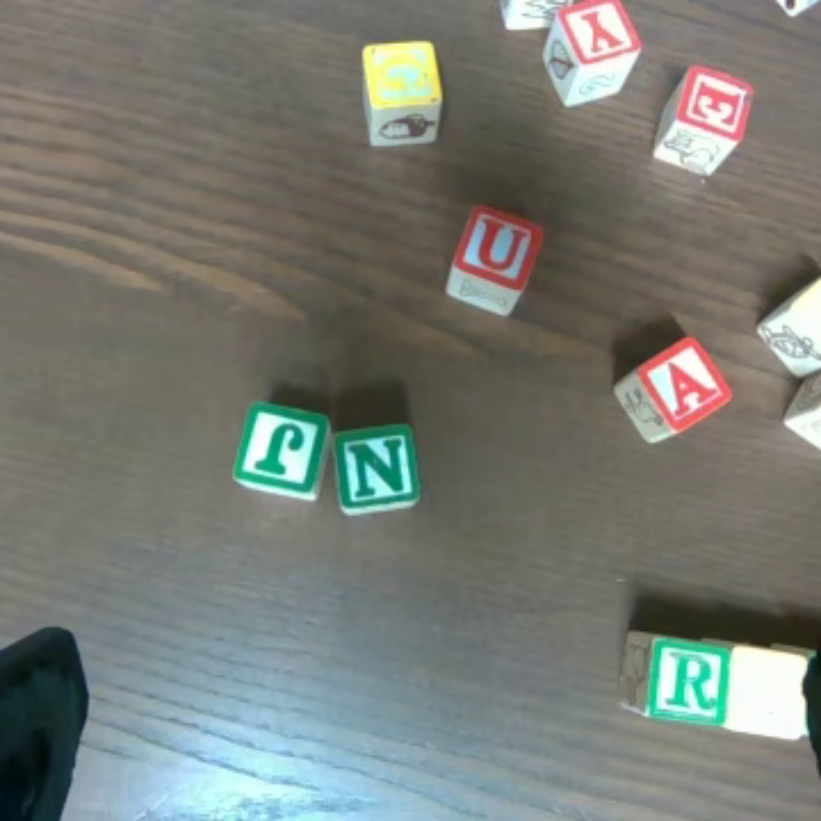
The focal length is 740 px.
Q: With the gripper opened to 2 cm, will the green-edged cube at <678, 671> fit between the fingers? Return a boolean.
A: false
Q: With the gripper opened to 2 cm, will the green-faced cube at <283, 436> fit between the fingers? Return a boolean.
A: false
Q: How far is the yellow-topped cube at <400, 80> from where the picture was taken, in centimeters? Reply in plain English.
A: The yellow-topped cube at <400, 80> sits 30.6 cm from the camera.
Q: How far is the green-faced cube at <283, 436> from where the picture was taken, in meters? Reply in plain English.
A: Relative to the camera, the green-faced cube at <283, 436> sits at a depth of 0.273 m.
